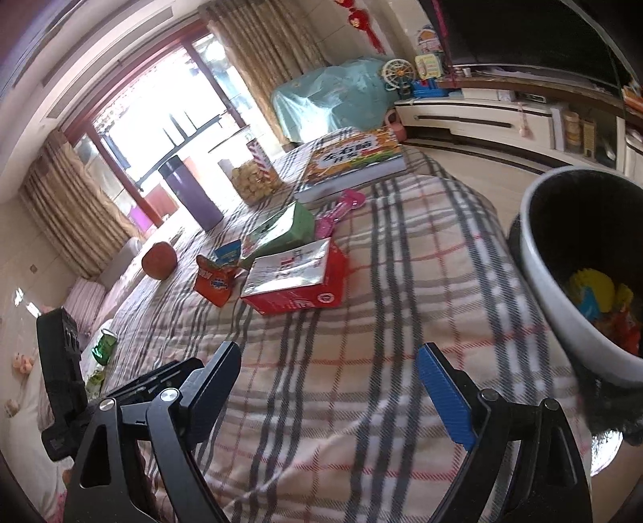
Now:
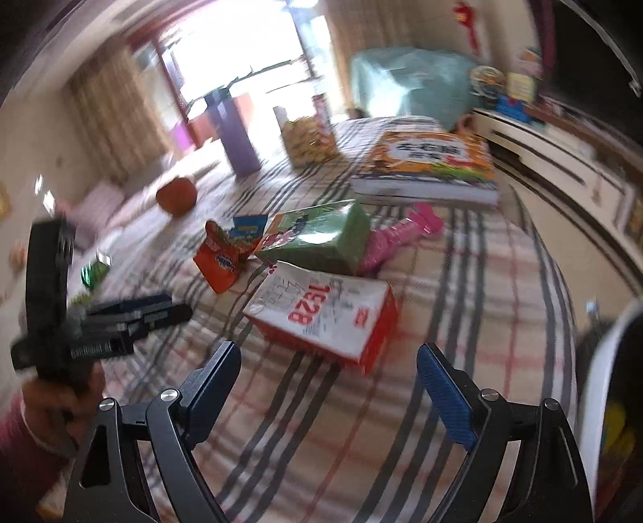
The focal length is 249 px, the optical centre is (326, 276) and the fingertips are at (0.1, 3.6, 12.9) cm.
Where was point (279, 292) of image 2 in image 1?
[262, 275]
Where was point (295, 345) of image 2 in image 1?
[285, 309]
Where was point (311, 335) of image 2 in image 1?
[289, 286]
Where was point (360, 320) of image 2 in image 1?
[317, 263]
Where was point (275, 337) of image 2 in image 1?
[269, 311]
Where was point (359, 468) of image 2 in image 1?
[356, 367]
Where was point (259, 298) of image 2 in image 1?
[250, 283]
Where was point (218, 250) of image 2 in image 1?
[211, 276]
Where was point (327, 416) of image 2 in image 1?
[321, 342]
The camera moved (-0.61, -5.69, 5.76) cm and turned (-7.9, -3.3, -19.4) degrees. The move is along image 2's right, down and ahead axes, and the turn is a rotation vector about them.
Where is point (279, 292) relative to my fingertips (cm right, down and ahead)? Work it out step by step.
Match in image 1: (262, 275)
Lens distortion: small
Without the rotation = (262, 275) rotated by (7.9, 3.3, 19.4) degrees = (286, 222)
Parallax in y = 222 - 292 = -70 px
Pixels from centre = 222 - 276 = -54 px
Depth = (focal length * move down - pixels from centre * move ahead) / parallax = (249 * (-5.69) - (-54) * 5.76) / (-70) = (-1416.81 - (-311.04)) / (-70) = -1105.77 / (-70) = 15.8 cm
Right of the camera = (x - centre x) * depth / focal length = (279 - 326) * 15.8 / 249 = -3.0 cm
Down from the camera = (y - centre y) * depth / focal length = (292 - 276) * 15.8 / 249 = 1.0 cm
From the fingertips = (right, down, depth) - fingertips = (-3.0, 1.0, 15.8) - (0.1, 3.6, 12.9) = (-3.1, -2.6, 2.9) cm
Would the fingertips close on that exact spot? no
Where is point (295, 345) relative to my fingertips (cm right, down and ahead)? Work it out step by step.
Match in image 1: (285, 309)
Lens distortion: small
Without the rotation = (285, 309) rotated by (7.9, 3.3, 19.4) degrees = (297, 262)
Parallax in y = 262 - 345 = -83 px
Pixels from centre = 262 - 276 = -14 px
Depth = (focal length * move down - pixels from centre * move ahead) / parallax = (249 * (-5.69) - (-14) * 5.76) / (-83) = (-1416.81 - (-80.64)) / (-83) = -1336.17 / (-83) = 16.1 cm
Right of the camera ≈ -2.1 cm
Down from the camera ≈ 4.6 cm
From the fingertips = (right, down, depth) - fingertips = (-2.1, 4.6, 16.1) - (0.1, 3.6, 12.9) = (-2.2, 1.0, 3.2) cm
Would the fingertips close on that exact spot? no
